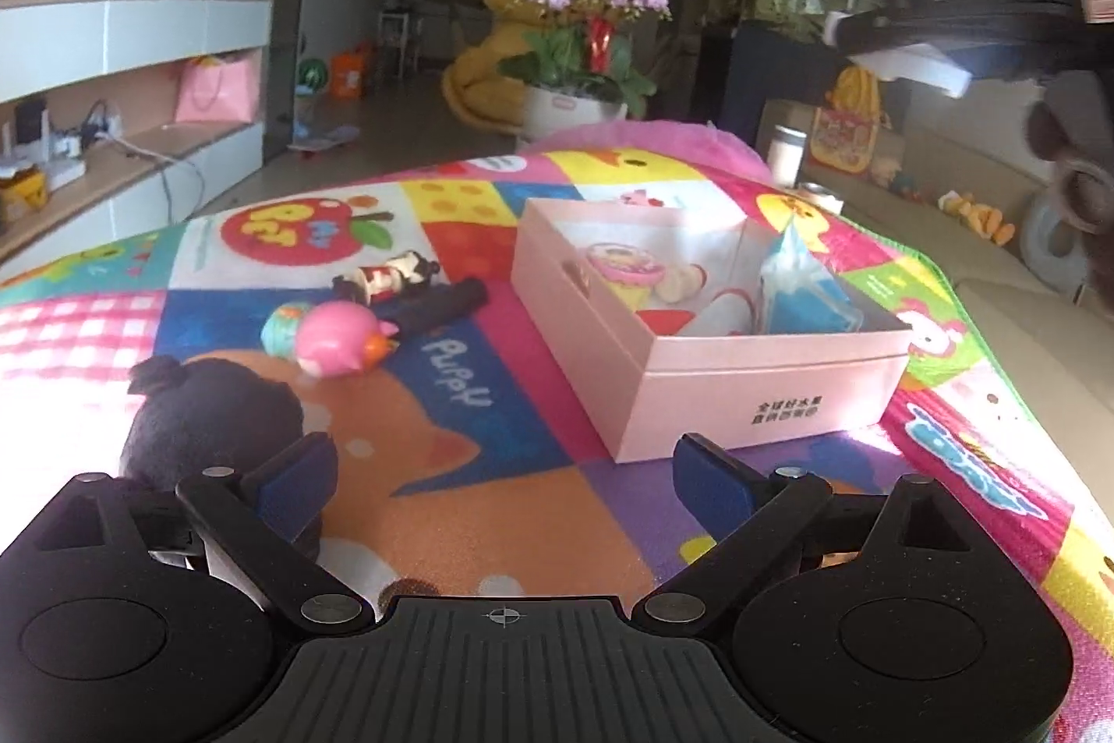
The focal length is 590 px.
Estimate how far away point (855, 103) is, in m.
2.01
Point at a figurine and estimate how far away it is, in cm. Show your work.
Position in the image: (407, 274)
Edge pixels: (337, 296), (439, 263)
Apparent span = sqrt((439 - 337)**2 + (296 - 263)**2) = 107 px
Real span ~ 6.9 cm
Distance from the camera = focal length * real span / apparent span = 590 * 6.9 / 107 = 38.0 cm
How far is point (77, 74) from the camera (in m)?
1.05
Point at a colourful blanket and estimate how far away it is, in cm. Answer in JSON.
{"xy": [481, 482], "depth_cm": 24.3}
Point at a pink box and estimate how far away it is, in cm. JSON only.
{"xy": [645, 390], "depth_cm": 24.4}
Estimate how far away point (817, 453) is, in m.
0.28
